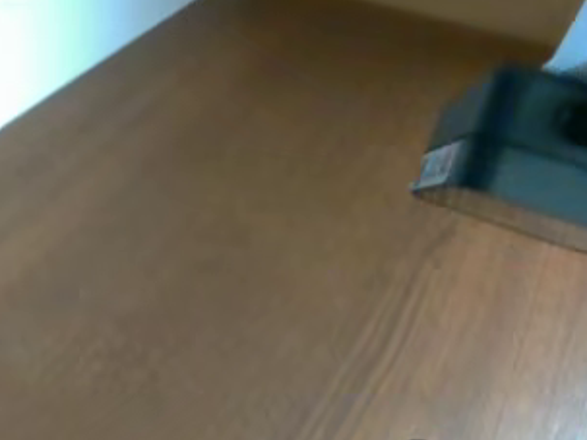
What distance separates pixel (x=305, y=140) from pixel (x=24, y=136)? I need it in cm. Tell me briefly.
The distance of pixel (x=305, y=140) from pixel (x=24, y=136) is about 27.2 cm.
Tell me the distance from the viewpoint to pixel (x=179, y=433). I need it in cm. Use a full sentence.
The distance from the camera to pixel (x=179, y=433) comes out to 37.2 cm.
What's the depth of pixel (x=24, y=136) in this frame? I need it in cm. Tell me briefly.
The camera is separated from pixel (x=24, y=136) by 57.9 cm.
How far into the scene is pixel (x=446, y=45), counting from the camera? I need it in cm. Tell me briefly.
Pixel (x=446, y=45) sits 82.4 cm from the camera.
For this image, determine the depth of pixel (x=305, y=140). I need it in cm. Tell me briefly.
Pixel (x=305, y=140) appears at a camera distance of 62.7 cm.
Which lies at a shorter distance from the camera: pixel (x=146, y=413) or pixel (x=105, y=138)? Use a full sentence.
Between pixel (x=146, y=413) and pixel (x=105, y=138), the one that comes first in depth is pixel (x=146, y=413).
